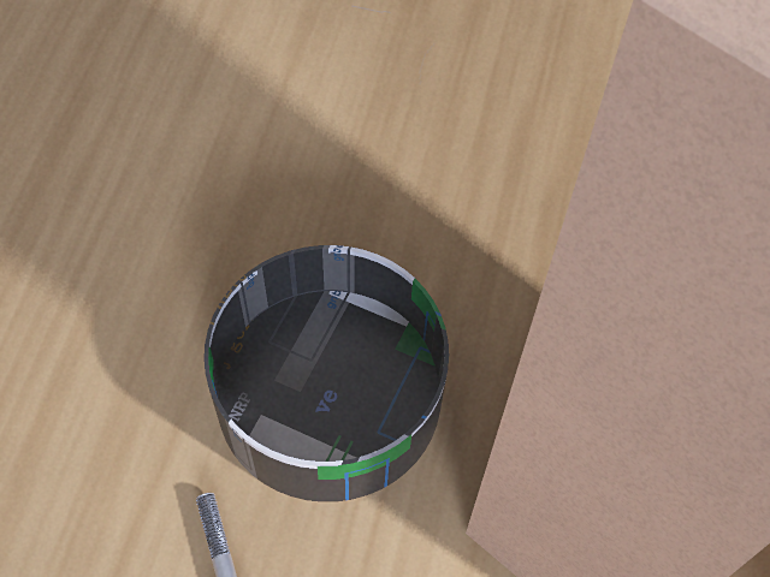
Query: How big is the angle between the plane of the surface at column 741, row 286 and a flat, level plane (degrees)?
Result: 90
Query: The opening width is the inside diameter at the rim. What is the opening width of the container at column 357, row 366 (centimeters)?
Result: 5.9
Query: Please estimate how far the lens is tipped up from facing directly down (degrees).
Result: 29
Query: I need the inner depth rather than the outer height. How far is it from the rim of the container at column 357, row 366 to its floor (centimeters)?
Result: 2.3
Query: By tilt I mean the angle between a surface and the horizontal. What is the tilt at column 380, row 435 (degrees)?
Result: 0
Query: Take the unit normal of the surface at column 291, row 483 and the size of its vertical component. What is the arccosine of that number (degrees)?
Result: 90
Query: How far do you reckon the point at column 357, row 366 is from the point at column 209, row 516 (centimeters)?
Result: 5.6
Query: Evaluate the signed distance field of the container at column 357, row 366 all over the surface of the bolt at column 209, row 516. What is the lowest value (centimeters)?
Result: 1.1
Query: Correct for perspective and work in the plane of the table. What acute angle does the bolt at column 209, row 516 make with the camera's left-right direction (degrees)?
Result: 71
